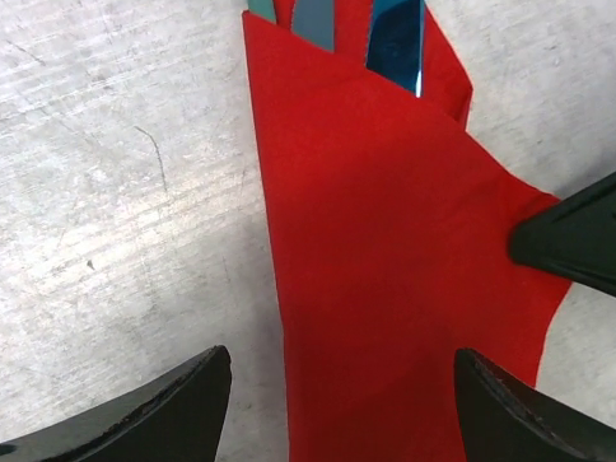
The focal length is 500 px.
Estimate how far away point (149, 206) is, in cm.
15.1
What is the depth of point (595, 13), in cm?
17.7
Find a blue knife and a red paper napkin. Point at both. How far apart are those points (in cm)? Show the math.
Blue knife: pixel (397, 17), depth ≈ 15.8 cm
Red paper napkin: pixel (392, 211), depth ≈ 15.8 cm
Difference across the image ≈ 6.2 cm
Depth difference = 15.8 − 15.8 = 0.0 cm
Total distance = √(difference across the image² + depth difference²) = √(6.2² + 0.0²) = 6.2 cm
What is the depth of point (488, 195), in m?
0.165
